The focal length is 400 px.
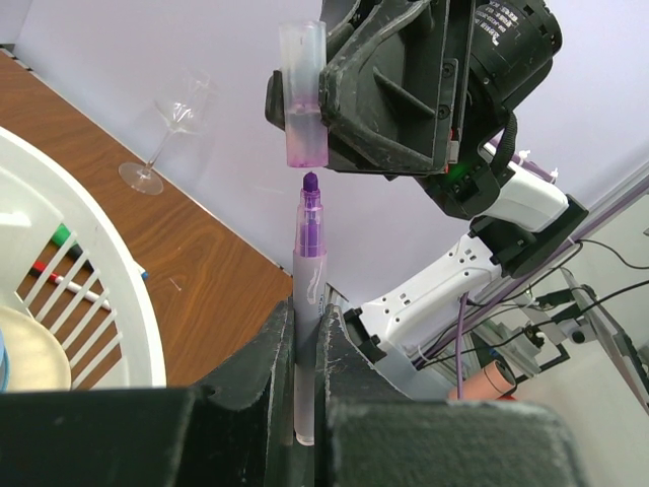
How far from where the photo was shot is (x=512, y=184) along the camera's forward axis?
0.39 metres

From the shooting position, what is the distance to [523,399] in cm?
280.3

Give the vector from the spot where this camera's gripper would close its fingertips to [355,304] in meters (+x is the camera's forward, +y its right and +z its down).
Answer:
(0.755, 0.064, 0.108)

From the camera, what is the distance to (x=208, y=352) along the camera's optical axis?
0.54 metres

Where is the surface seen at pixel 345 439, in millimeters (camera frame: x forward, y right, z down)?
(32, 1, 16)

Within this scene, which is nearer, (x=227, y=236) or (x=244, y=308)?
(x=244, y=308)

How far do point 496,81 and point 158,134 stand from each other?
722mm

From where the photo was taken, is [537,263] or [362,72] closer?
[362,72]

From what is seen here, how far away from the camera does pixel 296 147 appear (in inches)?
4.38

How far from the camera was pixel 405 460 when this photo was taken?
0.03 meters

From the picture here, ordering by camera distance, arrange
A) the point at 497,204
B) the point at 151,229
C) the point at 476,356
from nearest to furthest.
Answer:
the point at 497,204 → the point at 151,229 → the point at 476,356

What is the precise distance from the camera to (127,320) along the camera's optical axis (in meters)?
0.31

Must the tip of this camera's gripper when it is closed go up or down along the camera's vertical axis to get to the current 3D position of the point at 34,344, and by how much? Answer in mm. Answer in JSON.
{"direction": "down", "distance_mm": 63}

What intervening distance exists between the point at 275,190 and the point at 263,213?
60 mm

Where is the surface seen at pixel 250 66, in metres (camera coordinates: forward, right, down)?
(0.720, -0.146, -0.330)

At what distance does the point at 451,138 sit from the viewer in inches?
7.08

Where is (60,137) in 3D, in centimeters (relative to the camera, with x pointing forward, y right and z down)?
(63.7, -44.1, -17.8)

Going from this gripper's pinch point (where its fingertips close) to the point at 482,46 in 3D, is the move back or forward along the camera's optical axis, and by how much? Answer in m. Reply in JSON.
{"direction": "forward", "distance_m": 0.089}

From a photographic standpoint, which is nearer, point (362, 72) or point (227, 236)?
point (362, 72)

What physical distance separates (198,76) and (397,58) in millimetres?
659

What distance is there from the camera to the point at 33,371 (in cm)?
33.0

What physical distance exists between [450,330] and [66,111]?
86.3cm

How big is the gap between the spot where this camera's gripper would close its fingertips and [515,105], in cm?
23.4

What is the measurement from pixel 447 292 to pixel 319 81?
45.8 centimetres

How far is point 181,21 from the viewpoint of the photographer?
2.307 ft

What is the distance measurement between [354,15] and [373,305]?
1.429ft

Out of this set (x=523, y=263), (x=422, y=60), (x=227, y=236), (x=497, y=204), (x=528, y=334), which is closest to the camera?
(x=422, y=60)
